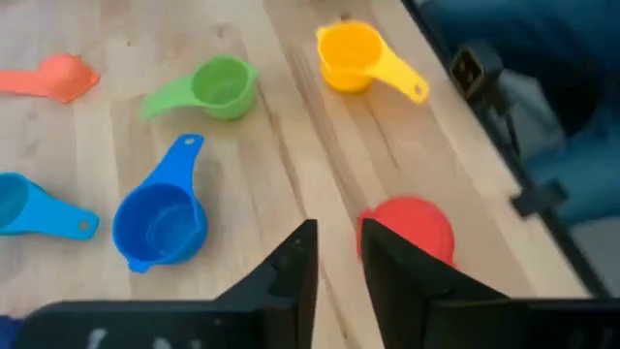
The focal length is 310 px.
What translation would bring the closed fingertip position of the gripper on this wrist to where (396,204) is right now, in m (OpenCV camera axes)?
(0.065, 0.005, 0.171)

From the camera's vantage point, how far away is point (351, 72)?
1.134ft

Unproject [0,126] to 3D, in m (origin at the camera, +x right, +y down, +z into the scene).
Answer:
(-0.398, -0.065, 0.397)

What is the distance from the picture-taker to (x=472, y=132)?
1.182 feet

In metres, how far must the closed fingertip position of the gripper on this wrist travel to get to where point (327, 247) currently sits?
0.218

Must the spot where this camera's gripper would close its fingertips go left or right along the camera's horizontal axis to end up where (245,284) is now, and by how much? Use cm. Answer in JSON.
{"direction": "left", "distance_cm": 2.3}

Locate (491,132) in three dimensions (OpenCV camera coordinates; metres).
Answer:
(0.206, -0.052, 0.359)

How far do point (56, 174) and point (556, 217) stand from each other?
1.827 feet

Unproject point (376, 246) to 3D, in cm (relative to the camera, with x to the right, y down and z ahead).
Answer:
(1.9, 2.0, 9.2)

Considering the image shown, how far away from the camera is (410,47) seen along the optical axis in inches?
16.15

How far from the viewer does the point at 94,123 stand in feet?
1.285

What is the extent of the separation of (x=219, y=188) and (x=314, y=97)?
15.9 cm

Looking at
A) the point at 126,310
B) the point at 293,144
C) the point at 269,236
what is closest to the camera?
the point at 126,310

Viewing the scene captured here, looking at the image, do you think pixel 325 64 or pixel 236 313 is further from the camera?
pixel 325 64

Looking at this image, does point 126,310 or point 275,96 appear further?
point 275,96

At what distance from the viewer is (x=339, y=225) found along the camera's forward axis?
0.329 metres

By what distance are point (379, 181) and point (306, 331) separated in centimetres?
27.8

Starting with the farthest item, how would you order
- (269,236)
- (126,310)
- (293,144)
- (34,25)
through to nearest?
(34,25), (293,144), (269,236), (126,310)

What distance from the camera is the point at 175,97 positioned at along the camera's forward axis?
35.6 cm

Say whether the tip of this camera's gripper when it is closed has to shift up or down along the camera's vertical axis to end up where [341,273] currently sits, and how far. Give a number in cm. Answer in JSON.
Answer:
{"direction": "down", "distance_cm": 7.6}

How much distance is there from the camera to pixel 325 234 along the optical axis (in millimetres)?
326

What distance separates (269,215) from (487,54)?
291 mm

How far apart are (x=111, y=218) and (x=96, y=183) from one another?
0.051m

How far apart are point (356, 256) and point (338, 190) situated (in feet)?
0.238

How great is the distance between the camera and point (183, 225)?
1.095 ft

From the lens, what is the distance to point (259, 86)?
399 millimetres
